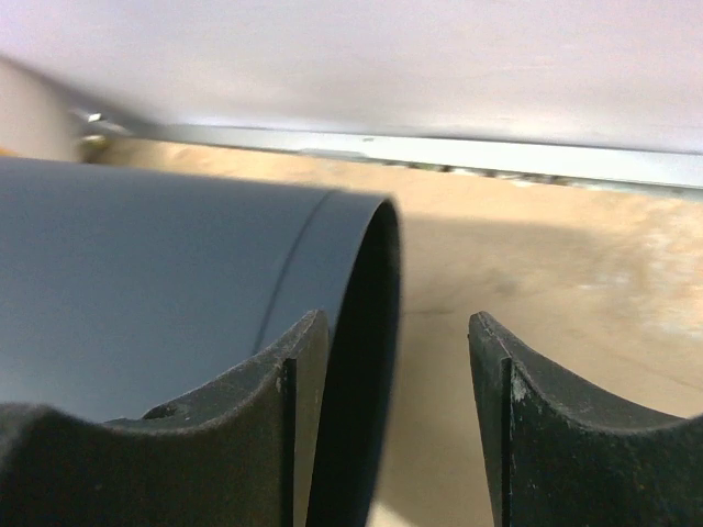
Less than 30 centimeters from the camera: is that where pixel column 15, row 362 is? Yep.
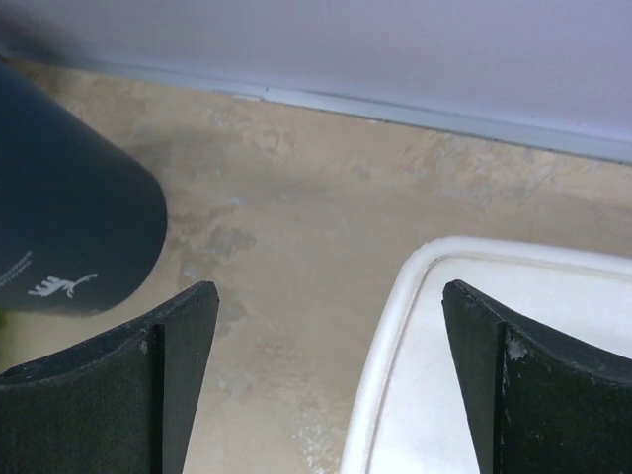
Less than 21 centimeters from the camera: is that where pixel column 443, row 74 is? Nope.
